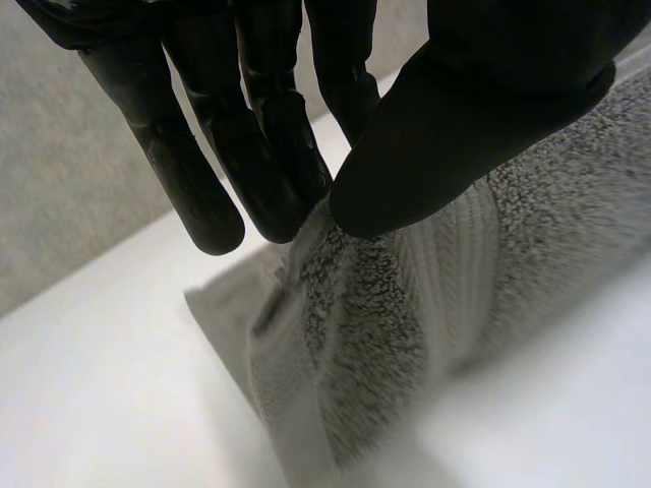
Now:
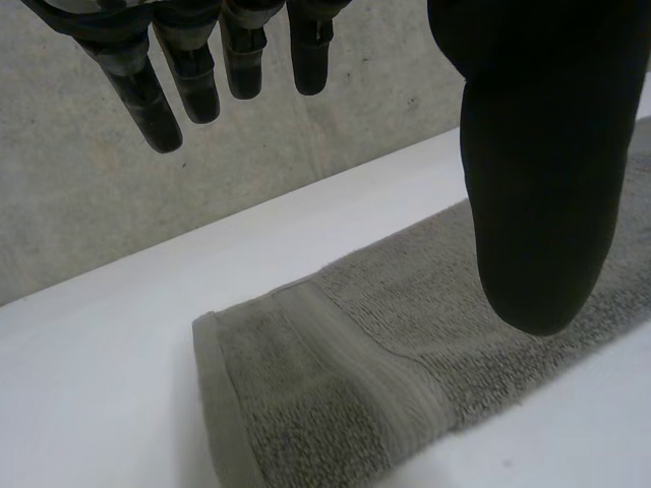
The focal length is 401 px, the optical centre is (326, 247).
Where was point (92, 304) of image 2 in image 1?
[78, 306]
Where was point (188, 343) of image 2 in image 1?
[178, 315]
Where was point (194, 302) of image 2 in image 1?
[173, 284]
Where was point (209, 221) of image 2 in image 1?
[165, 211]
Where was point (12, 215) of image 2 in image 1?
out of view
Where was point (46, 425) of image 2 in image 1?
[79, 400]
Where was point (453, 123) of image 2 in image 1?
hidden
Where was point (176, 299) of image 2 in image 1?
[156, 285]
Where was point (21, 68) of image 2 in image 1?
out of view
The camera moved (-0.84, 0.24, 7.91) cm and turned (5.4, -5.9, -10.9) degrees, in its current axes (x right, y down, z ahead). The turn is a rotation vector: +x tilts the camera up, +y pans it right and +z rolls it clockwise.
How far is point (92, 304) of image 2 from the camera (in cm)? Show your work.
Same point in image 1: (78, 306)
Lens distortion: small
Corrected for the turn = (78, 306) rotated by (-5.4, 5.9, 10.9) degrees = (119, 298)
Parallax in x = 119 - 92 = 27 px
Pixels from centre = 119 - 326 = -207 px
Depth = (focal length * move right - pixels from centre * move ahead) / parallax = (401 * (-0.84) - (-207) * 7.91) / 27 = (-336.84 - (-1637.37)) / 27 = 1300.53 / 27 = 48.2 cm
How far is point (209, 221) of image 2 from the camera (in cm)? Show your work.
Same point in image 1: (165, 211)
Lens distortion: small
Corrected for the turn = (165, 211) rotated by (-5.4, 5.9, 10.9) degrees = (218, 225)
Parallax in x = 218 - 209 = 9 px, too small to triangulate
Estimated depth ≈ 65.8 cm
